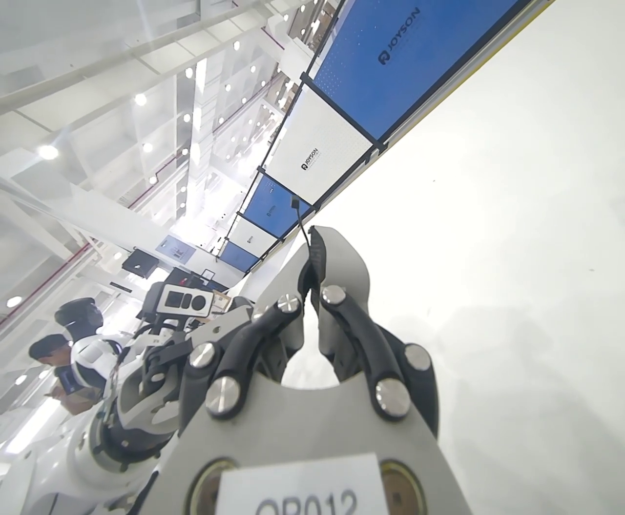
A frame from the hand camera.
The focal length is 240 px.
The z-distance from the camera to the surface at (x=415, y=293) is twenty-two centimetres.
The depth at the surface at (x=323, y=92) is two hundred seventeen centimetres.
In camera coordinates, the surface at (x=372, y=123) has a depth of two hundred twenty-nine centimetres.
The camera is separated from the surface at (x=148, y=70) by five hundred forty-nine centimetres.
The front-to-back separation from the surface at (x=539, y=398) back to the surface at (x=238, y=230) is four hundred eleven centimetres.
In the real scene, the surface at (x=415, y=293) and the surface at (x=323, y=92) are separated by two hundred fifty centimetres, point to point.
The surface at (x=450, y=173) is at a depth of twenty-seven centimetres.
